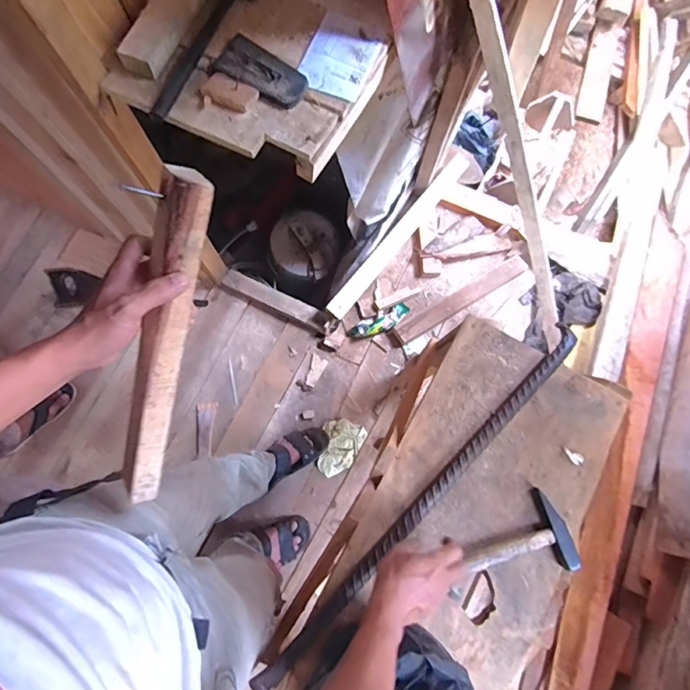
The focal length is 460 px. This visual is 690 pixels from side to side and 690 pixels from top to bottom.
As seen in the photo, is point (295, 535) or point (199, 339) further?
point (199, 339)

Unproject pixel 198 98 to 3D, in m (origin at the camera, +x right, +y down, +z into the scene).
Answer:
(-0.224, -0.379, 0.708)

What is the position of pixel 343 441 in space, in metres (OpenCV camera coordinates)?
(-0.003, 0.277, 1.317)

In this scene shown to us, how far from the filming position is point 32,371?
386 millimetres

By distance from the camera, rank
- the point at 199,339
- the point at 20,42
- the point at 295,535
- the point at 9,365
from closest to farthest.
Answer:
the point at 9,365 → the point at 20,42 → the point at 295,535 → the point at 199,339

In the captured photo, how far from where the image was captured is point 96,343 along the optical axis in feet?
1.334

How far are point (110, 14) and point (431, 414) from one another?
2.609 ft

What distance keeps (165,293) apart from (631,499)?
127.0cm

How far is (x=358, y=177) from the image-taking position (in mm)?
1163

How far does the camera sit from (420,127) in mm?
1159

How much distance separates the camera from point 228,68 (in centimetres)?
70.8

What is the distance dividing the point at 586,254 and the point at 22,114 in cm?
147.1

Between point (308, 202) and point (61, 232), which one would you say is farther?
point (308, 202)

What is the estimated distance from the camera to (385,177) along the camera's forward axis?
1217mm

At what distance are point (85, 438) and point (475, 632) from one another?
47.18 inches

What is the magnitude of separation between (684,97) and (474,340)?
217.3 centimetres

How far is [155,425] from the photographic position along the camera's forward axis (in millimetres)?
511

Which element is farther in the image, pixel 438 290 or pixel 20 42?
pixel 438 290

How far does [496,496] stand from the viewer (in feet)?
2.325

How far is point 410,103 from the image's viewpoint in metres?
0.885

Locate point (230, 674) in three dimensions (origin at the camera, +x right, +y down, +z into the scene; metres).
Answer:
(-0.119, 0.345, 0.482)

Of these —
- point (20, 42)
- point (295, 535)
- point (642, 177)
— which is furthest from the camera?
point (642, 177)

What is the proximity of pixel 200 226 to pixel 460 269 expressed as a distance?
119.3cm
